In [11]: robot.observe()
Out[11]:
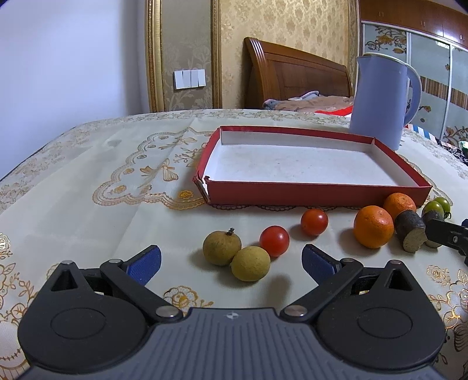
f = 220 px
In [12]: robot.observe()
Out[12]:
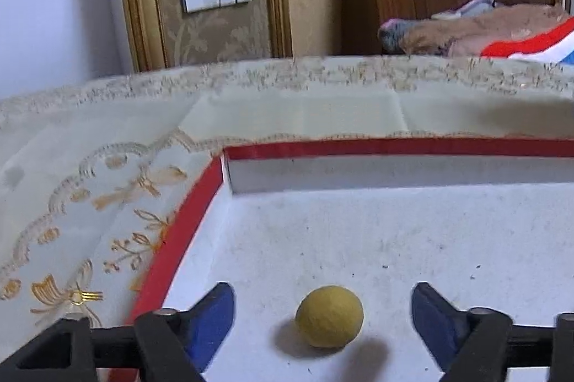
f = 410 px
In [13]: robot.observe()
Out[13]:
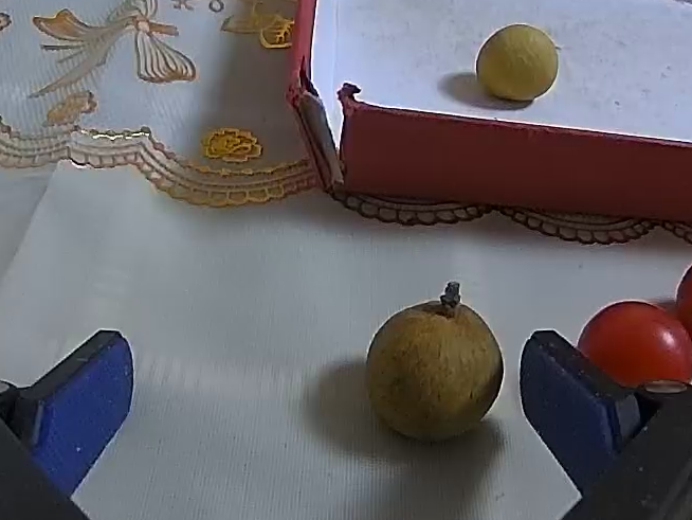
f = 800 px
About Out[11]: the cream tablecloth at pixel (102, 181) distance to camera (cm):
28
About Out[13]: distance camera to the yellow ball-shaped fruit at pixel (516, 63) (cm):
26
